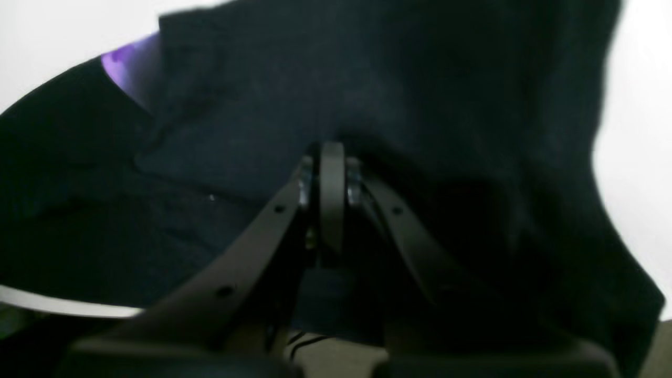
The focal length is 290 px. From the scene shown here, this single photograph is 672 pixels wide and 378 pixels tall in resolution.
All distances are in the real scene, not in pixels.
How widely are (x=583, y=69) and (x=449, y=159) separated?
6.5 centimetres

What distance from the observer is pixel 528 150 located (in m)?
0.119

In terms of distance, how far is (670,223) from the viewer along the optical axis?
0.384 feet

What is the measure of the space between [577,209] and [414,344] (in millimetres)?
102

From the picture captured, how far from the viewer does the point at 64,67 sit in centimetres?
22.1

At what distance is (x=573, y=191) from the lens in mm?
120

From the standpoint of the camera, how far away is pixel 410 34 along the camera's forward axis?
0.123 metres

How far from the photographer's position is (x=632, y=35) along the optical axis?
0.110m

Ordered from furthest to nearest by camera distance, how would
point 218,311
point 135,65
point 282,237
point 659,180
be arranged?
1. point 135,65
2. point 659,180
3. point 282,237
4. point 218,311

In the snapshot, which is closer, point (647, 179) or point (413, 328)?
point (413, 328)

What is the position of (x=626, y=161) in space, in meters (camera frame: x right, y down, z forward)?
(0.121, -0.012, 0.118)

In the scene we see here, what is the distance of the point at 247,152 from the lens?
0.154 meters

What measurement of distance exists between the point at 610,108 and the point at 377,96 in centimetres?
9.6

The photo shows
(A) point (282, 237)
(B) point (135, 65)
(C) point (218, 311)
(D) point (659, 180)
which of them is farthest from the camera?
(B) point (135, 65)

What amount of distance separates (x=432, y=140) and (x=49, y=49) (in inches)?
11.86

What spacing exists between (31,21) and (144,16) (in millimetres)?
133

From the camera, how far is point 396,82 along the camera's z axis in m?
0.127

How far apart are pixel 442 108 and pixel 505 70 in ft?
0.102

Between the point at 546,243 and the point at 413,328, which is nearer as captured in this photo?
the point at 413,328

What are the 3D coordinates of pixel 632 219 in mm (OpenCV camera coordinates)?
(127, 13, 121)

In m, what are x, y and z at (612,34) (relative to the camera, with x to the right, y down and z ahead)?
(0.109, -0.061, 0.112)

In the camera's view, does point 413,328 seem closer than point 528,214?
Yes

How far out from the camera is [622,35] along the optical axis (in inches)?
4.37
